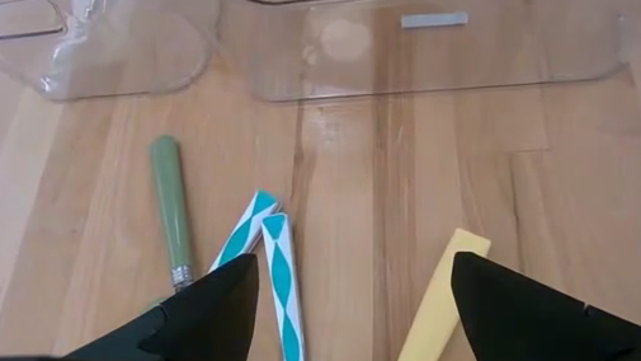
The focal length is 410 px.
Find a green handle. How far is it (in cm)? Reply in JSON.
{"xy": [169, 207], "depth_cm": 25.1}
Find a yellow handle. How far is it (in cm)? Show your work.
Location: (429, 334)
Edge pixels: (411, 326), (447, 341)
Span in pixels = √((447 − 411)² + (341 − 326)²) = 39 px
True span ≈ 1.8 cm
Distance = focal length × true span ÷ span in pixels = 410 × 1.8 ÷ 39 = 18.9 cm
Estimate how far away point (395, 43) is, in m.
0.206
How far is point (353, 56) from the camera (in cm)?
21.9
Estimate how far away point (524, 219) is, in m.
0.207
